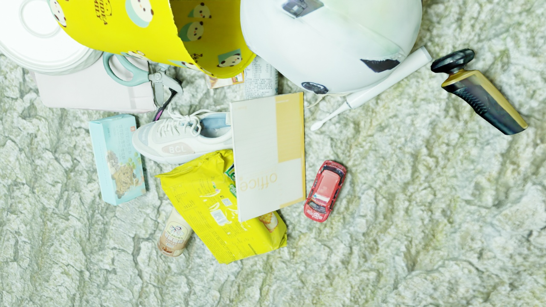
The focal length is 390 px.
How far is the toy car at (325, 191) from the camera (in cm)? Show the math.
Edges: (336, 162), (313, 220)
Physical size ≈ 11.3 cm
Size in the image = √((336 - 313)² + (220 - 162)²) = 62 px
Distance from the camera = focal length × physical size / size in the image = 390 × 11.3 / 62 = 71.1 cm
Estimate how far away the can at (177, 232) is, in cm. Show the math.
Edges: (183, 217), (165, 255)
Physical size ≈ 8.7 cm
Size in the image = √((183 - 165)² + (255 - 217)²) = 42 px
Distance from the camera = focal length × physical size / size in the image = 390 × 8.7 / 42 = 80.8 cm
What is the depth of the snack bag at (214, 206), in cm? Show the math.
Edges: (192, 160), (261, 254)
Physical size ≈ 21.8 cm
Size in the image = √((261 - 192)² + (254 - 160)²) = 117 px
Distance from the camera = focal length × physical size / size in the image = 390 × 21.8 / 117 = 72.7 cm
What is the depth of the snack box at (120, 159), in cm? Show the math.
Edges: (110, 116), (126, 201)
Physical size ≈ 17.6 cm
Size in the image = √((126 - 110)² + (201 - 116)²) = 86 px
Distance from the camera = focal length × physical size / size in the image = 390 × 17.6 / 86 = 79.8 cm
